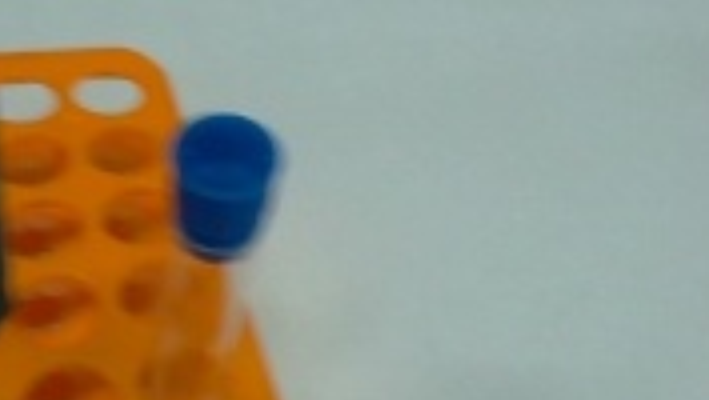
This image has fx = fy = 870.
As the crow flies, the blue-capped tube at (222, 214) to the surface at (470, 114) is 22.1 cm.
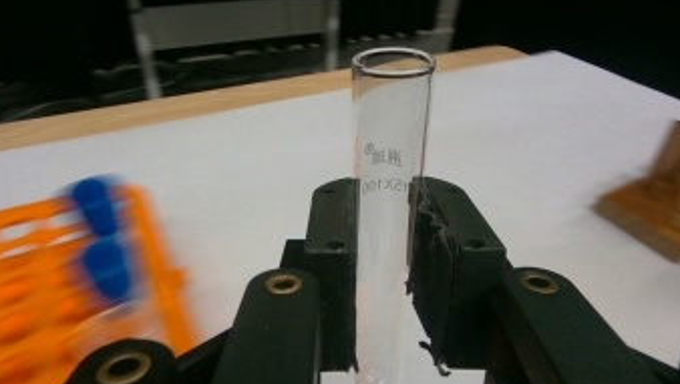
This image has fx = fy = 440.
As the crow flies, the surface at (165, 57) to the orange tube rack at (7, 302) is 214.5 cm.
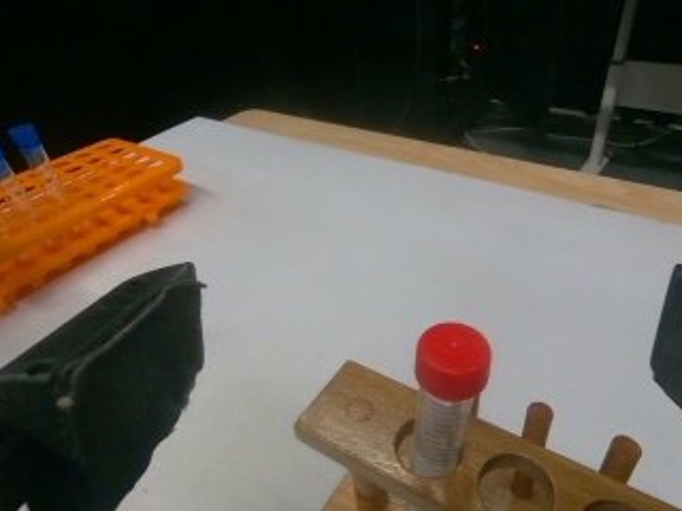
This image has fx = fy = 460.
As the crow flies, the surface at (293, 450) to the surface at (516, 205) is 28.8 cm.
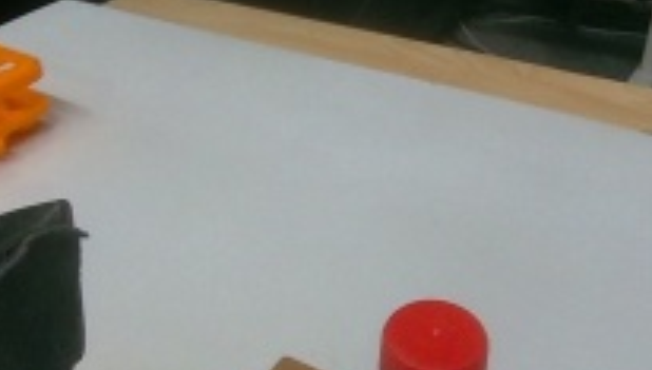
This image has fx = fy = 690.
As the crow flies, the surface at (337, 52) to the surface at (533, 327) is 33.9 cm.
